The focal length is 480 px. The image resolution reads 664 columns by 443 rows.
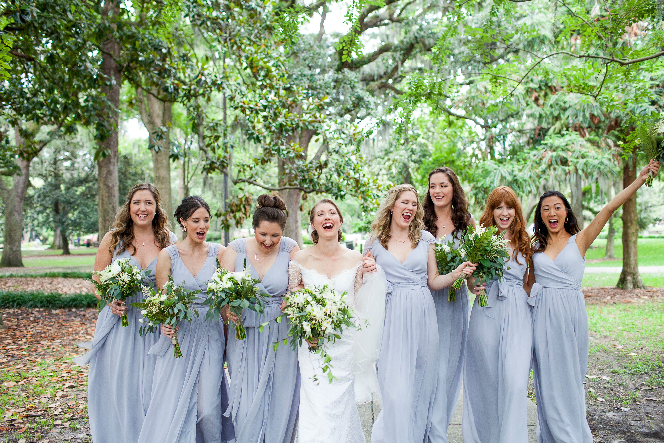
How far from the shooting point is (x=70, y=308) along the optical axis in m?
12.2

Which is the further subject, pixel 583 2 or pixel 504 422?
pixel 583 2

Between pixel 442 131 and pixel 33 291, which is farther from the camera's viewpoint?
pixel 442 131

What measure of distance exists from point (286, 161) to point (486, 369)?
818 cm

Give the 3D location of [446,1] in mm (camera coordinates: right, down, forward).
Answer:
(3491, -6716, 14623)

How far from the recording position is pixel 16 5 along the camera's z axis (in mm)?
6696

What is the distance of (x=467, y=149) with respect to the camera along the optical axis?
1525cm

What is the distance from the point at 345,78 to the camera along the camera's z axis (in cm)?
1443

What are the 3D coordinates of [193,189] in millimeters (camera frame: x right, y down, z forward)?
(-11028, -2561, 38362)

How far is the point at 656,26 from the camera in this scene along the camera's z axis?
5999 mm

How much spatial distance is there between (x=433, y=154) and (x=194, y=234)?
13594mm

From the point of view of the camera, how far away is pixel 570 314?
4.26 m

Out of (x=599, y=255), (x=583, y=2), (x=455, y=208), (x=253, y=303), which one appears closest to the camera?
(x=253, y=303)

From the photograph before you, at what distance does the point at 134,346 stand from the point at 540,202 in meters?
4.01

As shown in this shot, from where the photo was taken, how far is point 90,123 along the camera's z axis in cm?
913

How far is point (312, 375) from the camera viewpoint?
3.97 metres

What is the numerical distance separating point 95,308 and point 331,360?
10478 millimetres

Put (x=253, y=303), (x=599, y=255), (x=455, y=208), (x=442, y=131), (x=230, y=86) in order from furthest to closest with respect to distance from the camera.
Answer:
1. (x=599, y=255)
2. (x=442, y=131)
3. (x=230, y=86)
4. (x=455, y=208)
5. (x=253, y=303)

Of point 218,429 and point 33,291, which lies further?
point 33,291

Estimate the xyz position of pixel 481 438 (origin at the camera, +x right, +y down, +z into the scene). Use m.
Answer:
(1.40, 2.03, 4.44)

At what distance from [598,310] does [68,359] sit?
11356 millimetres

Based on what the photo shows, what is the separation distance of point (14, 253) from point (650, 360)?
2704 centimetres

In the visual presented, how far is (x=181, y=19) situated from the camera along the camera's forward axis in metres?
12.9
